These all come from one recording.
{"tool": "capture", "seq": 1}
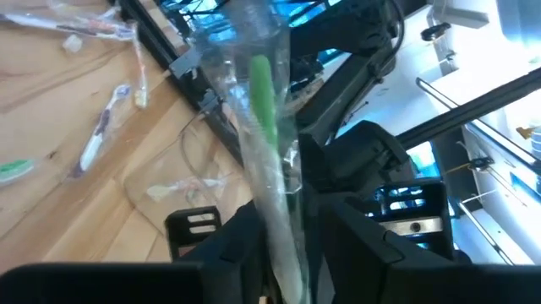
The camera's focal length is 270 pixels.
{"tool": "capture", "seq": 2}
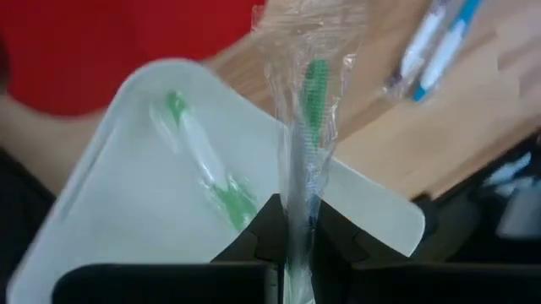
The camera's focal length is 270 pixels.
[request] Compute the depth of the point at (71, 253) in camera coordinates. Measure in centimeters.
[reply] 18.8 centimetres, roughly.
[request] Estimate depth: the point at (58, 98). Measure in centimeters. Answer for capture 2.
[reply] It's roughly 15.9 centimetres from the lens.
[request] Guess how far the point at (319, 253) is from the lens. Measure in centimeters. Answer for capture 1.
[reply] Depth: 12.5 centimetres.
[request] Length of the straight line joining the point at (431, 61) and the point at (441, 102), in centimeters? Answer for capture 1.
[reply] Roughly 61.1 centimetres.
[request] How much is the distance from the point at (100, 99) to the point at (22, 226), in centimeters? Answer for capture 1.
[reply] About 19.4 centimetres.
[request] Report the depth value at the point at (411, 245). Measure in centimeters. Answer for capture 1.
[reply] Roughly 6.6 centimetres.
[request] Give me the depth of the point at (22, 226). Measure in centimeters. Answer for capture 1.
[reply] 22.7 centimetres or so.
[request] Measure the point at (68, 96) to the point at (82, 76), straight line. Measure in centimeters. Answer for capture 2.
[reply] Around 1.5 centimetres, point to point.
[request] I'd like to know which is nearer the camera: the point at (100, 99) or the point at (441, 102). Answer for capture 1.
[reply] Going with the point at (100, 99).
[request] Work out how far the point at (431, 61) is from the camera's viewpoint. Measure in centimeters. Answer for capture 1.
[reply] The depth is 386.9 centimetres.
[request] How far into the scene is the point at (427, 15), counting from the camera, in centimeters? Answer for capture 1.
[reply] 382.5 centimetres, roughly.
